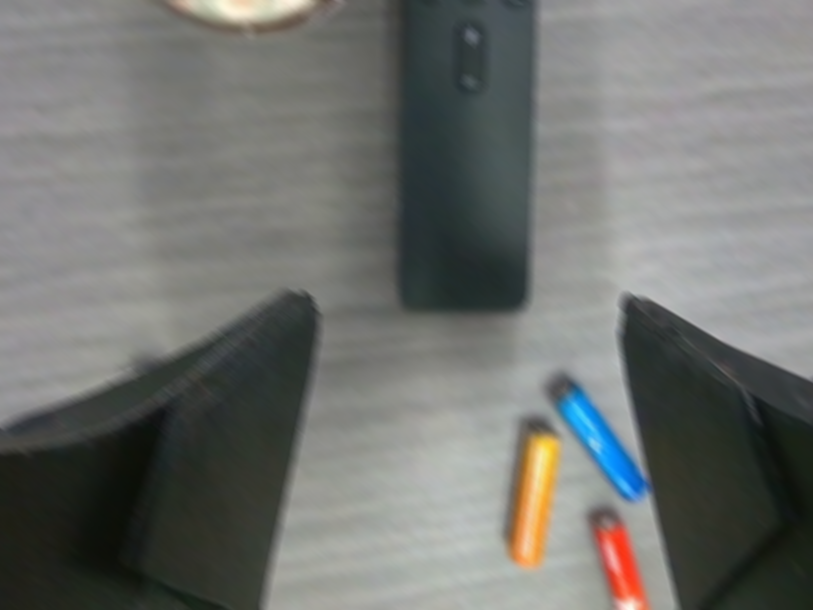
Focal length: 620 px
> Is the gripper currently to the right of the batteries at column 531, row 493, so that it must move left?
no
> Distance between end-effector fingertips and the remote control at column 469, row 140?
About 52 mm from the remote control at column 469, row 140.
